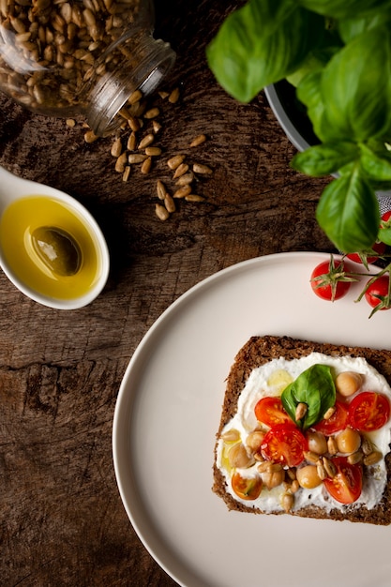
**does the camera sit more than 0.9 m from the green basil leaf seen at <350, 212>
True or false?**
false

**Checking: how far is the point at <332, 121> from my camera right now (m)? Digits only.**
0.401

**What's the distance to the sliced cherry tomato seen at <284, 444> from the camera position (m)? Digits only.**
0.559

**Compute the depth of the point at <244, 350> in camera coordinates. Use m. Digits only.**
0.583

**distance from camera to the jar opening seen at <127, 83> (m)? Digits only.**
0.558

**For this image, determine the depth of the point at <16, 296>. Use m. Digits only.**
0.607

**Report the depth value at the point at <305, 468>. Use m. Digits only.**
0.565

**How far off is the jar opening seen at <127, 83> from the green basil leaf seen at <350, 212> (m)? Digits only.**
0.188

